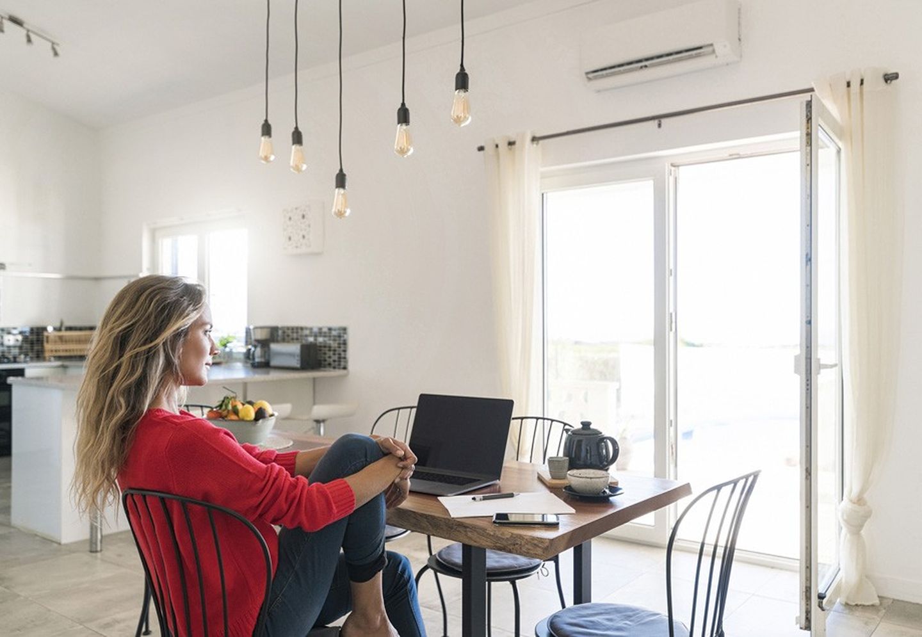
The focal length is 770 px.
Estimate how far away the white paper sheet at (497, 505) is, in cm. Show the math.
Edges: (443, 506), (565, 502)
Real size ≈ 27.8 cm
Apparent size = √((565 - 443)² + (506 - 502)²) = 122 px
Distance = focal length × real size / apparent size = 770 × 27.8 / 122 = 175.5 cm
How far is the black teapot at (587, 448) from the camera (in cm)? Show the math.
Edges: (563, 446), (619, 446)
Real size ≈ 13.8 cm
Apparent size = 619 - 563 = 56 px
Distance = focal length × real size / apparent size = 770 × 13.8 / 56 = 189.8 cm
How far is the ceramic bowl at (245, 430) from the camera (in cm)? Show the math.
Edges: (207, 419), (276, 417)
Real size ≈ 22.0 cm
Apparent size = √((276 - 207)² + (419 - 417)²) = 69 px
Distance = focal length × real size / apparent size = 770 × 22.0 / 69 = 245.5 cm
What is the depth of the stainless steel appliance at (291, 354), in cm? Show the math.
Edges: (268, 356), (320, 356)
Real size ≈ 33.7 cm
Apparent size = 320 - 268 = 52 px
Distance = focal length × real size / apparent size = 770 × 33.7 / 52 = 499.0 cm
